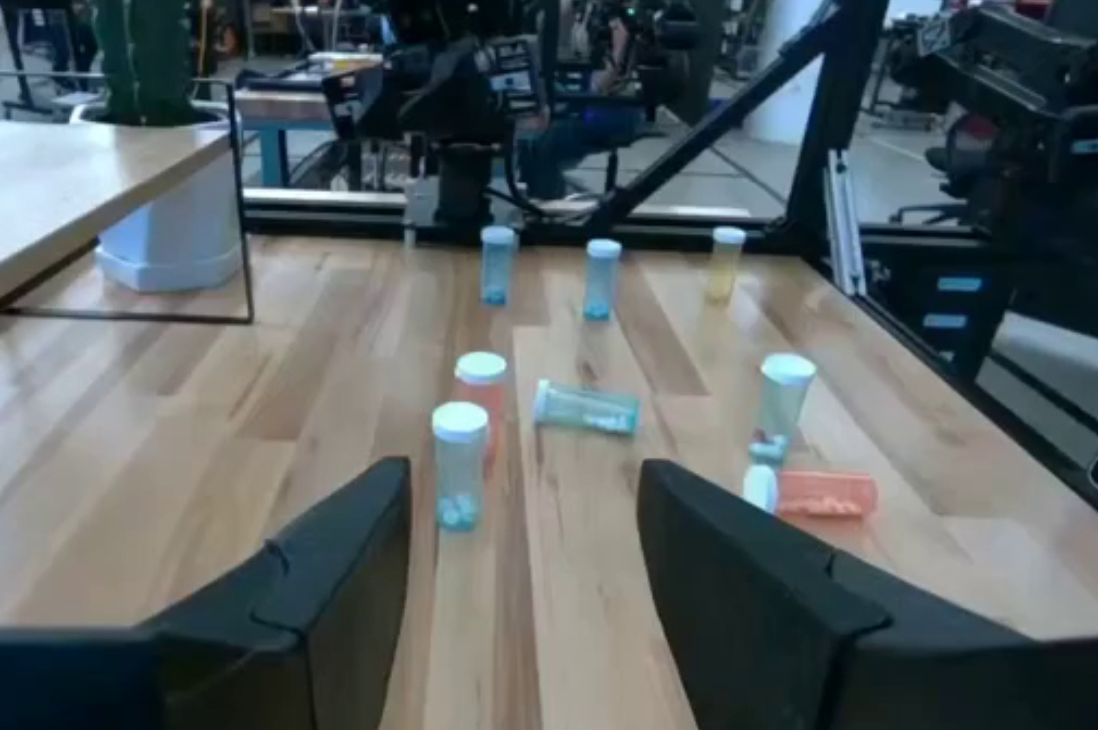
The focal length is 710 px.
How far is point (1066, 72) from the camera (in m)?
0.660
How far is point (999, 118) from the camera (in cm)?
71.4
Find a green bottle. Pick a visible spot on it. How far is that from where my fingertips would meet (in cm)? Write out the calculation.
Where the fingertips would meet: at (539, 494), depth ≈ 11.0 cm
Green bottle: at (588, 409), depth ≈ 43.5 cm
Ahead = object depth − fingertip depth = 43.5 − 11.0 = 32.5 cm
Right of the fingertips ≈ 6.0 cm
Down from the fingertips ≈ 0.5 cm
Straight-line distance = √(ahead² + right² + down²) = √(32.5² + 6.0² + 0.5²) = 33.1 cm
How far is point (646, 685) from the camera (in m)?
0.278
